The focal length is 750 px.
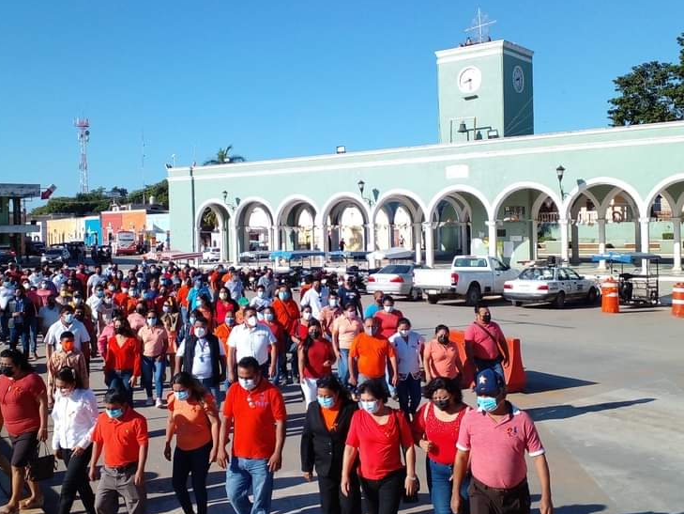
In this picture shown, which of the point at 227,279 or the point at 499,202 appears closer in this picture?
the point at 227,279

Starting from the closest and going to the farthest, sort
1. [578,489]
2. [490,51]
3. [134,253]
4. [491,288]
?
1. [578,489]
2. [491,288]
3. [490,51]
4. [134,253]

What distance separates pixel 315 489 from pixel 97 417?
242 cm

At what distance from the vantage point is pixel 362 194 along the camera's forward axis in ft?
126

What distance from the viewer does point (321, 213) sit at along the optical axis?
40.3 metres

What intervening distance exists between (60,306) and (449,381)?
9.36 metres

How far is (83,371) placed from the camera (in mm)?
8137

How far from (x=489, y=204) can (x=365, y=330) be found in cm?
2601

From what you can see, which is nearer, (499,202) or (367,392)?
(367,392)

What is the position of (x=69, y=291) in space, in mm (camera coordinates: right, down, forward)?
(-5977, 768, 16151)

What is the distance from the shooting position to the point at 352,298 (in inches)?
510

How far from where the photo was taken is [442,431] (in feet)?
18.3

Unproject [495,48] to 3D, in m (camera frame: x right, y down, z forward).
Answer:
(8.56, -11.64, 42.14)

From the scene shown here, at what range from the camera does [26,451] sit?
256 inches

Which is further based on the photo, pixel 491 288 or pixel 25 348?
pixel 491 288

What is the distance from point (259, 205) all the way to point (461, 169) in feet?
43.3

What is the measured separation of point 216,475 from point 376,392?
3.24m

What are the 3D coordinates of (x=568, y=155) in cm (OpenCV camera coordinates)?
(969, -437, 3286)

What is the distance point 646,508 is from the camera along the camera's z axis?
23.0 ft

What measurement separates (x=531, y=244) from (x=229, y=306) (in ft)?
90.7

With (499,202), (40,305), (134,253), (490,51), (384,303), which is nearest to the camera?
(384,303)

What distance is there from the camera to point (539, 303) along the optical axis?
24324 mm

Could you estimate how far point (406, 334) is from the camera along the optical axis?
966 cm
